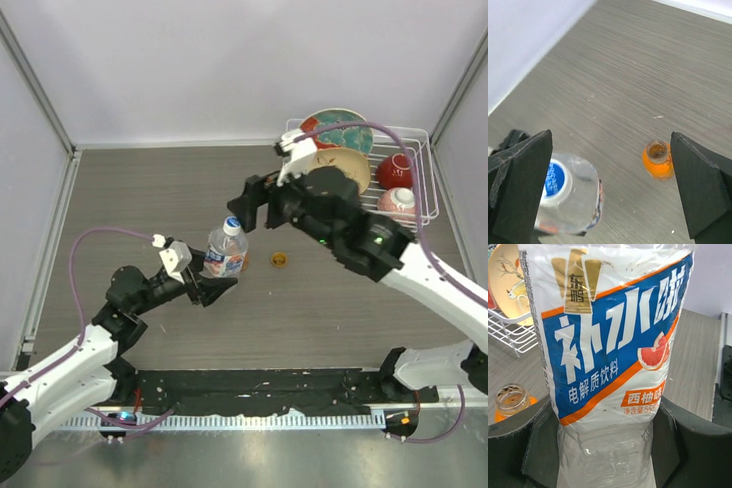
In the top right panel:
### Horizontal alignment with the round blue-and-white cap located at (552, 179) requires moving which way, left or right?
left

